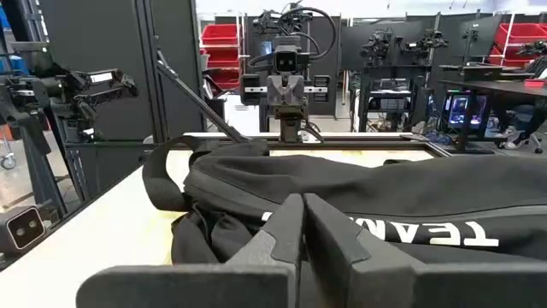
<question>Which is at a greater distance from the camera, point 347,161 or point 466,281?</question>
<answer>point 347,161</answer>
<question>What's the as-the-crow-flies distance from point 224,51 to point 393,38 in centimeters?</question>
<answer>168.4</answer>
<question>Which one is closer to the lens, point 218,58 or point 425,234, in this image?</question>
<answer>point 425,234</answer>
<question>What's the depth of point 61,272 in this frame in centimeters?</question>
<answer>33.6</answer>
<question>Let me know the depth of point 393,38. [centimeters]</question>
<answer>274.5</answer>
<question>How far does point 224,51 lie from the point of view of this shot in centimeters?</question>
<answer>248.2</answer>
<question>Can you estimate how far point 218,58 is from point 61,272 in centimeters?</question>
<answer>241.2</answer>
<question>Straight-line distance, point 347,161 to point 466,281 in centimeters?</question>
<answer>63.4</answer>
